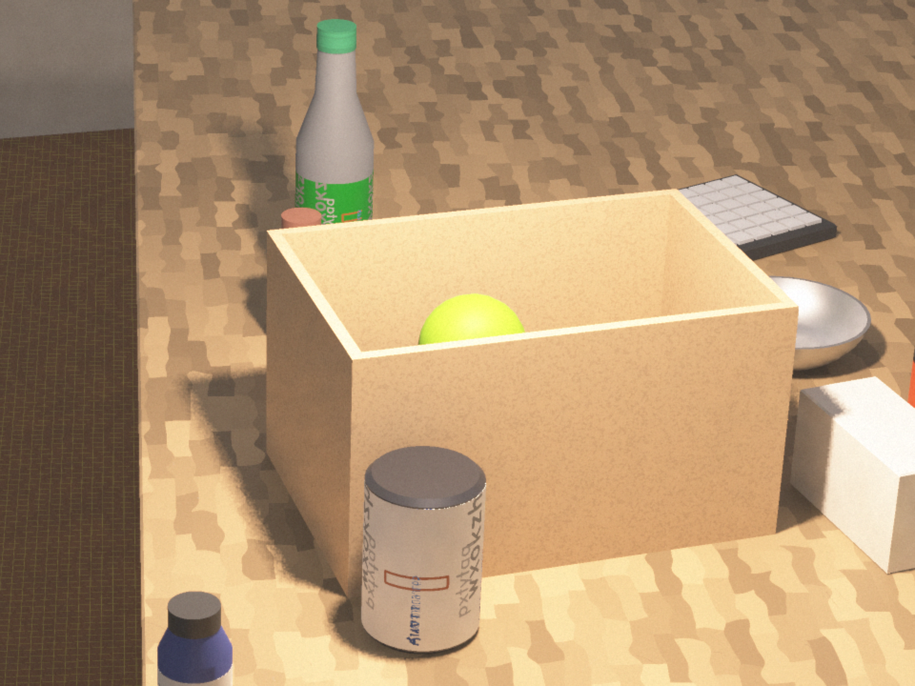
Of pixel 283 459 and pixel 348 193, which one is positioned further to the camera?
pixel 348 193

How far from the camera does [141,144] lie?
2.29 m

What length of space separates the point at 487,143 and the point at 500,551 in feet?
2.48

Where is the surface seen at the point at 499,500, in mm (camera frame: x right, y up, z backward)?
(27, -101, -1623)

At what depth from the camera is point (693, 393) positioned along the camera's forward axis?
163.6cm

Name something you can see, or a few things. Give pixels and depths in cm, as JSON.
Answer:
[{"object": "bottle", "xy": [194, 643], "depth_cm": 142.0}]

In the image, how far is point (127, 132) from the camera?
181.58 inches

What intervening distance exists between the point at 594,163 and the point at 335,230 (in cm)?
61.5

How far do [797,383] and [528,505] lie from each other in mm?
357

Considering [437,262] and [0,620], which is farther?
[0,620]

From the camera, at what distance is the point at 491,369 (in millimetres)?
1578

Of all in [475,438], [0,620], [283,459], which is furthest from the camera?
[0,620]

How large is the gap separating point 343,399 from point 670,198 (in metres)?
0.34

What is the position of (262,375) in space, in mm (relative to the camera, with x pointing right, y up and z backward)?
(-145, -24, -1891)

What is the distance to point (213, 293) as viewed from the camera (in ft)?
6.61

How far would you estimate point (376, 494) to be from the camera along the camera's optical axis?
1.52 meters

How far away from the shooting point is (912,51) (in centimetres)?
259.3

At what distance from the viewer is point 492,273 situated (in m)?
1.77
